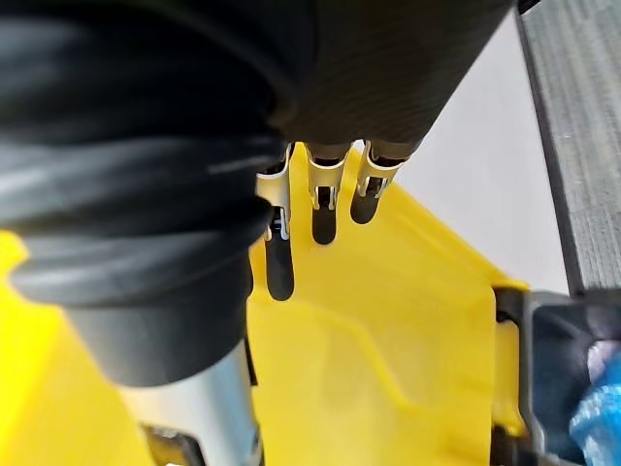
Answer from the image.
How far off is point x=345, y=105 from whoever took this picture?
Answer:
About 6.8 cm
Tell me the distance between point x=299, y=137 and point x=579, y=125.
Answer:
About 74.3 cm
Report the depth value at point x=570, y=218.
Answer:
About 51.8 cm
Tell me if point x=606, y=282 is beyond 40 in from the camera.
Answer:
No
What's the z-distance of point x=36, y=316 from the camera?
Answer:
About 11.8 cm
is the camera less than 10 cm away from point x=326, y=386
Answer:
No
